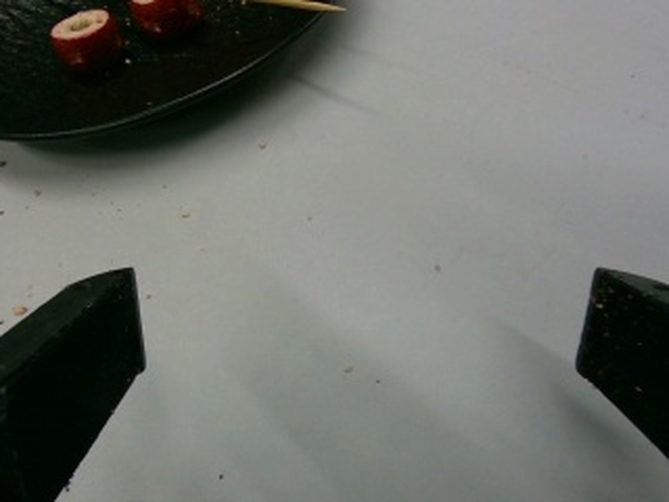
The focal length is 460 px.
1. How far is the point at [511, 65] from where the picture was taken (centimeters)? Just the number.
17.5
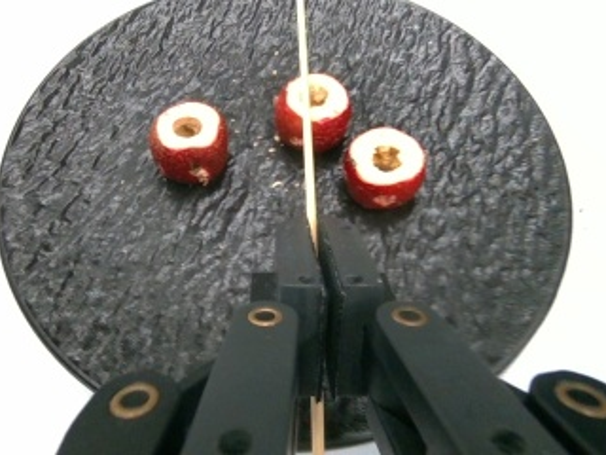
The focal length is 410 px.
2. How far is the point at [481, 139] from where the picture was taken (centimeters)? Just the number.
17.0
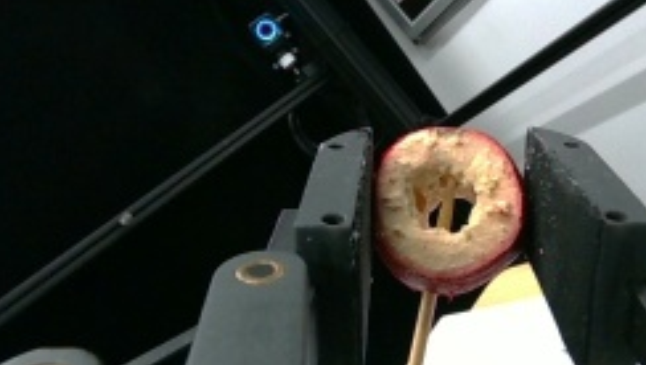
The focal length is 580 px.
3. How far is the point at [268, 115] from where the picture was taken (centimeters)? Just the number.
154.9
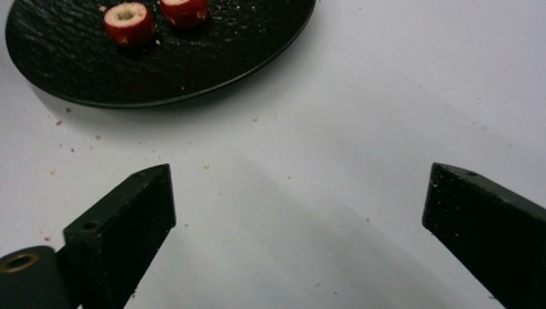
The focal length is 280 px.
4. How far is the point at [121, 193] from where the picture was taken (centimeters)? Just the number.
7.2
